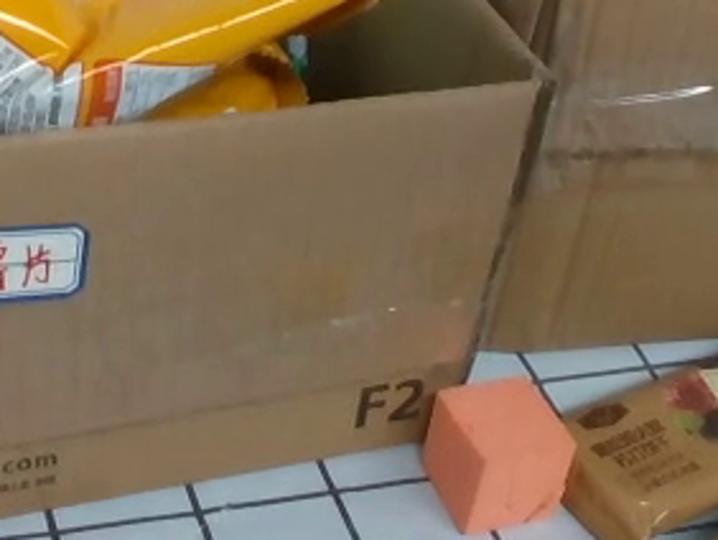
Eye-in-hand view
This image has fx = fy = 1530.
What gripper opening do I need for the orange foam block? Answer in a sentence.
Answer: The width across the orange foam block works out to 2.0 in.
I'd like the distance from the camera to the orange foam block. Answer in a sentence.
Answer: Looking through the camera, the orange foam block is about 20.0 in away.
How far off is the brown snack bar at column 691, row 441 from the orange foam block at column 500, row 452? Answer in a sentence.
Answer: The distance of the orange foam block at column 500, row 452 from the brown snack bar at column 691, row 441 is about 3.3 in.
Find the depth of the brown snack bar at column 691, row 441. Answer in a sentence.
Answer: Judging by eye, the brown snack bar at column 691, row 441 is 21.6 in from the camera.
